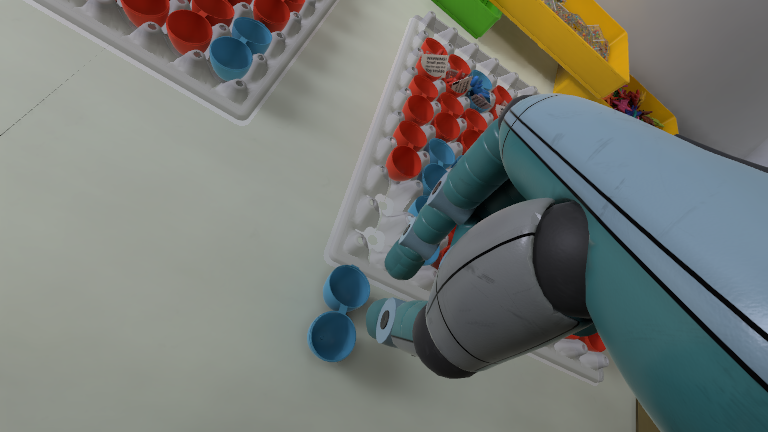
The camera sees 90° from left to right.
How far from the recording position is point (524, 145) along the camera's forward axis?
11.1cm

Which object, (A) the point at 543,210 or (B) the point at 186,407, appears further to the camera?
(B) the point at 186,407

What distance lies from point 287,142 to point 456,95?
20.2cm

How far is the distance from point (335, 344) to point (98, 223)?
16.0 centimetres

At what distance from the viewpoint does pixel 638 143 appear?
8.2cm

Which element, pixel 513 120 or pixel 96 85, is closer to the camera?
pixel 513 120

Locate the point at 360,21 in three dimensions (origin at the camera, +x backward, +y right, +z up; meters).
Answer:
(-0.427, -0.026, 0.214)

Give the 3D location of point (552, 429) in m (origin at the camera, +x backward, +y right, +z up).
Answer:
(-0.323, 0.141, -0.178)

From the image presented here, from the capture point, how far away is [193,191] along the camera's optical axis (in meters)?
0.260

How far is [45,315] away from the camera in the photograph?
19.8cm

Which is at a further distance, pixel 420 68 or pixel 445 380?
pixel 420 68

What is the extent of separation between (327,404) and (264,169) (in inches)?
6.73

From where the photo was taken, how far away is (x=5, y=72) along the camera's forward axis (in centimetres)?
23.5

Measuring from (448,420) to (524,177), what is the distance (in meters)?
0.235

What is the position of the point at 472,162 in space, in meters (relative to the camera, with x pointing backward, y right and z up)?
(-0.156, 0.036, 0.022)

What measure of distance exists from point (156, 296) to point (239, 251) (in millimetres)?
54

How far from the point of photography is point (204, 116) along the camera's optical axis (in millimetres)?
287

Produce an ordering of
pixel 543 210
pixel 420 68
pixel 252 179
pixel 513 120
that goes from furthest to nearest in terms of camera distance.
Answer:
pixel 420 68
pixel 252 179
pixel 513 120
pixel 543 210

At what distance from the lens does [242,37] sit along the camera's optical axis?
0.300 m

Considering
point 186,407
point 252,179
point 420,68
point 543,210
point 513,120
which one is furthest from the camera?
point 420,68

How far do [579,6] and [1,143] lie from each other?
708 millimetres

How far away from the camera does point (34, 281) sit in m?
0.201

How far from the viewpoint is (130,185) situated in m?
0.243
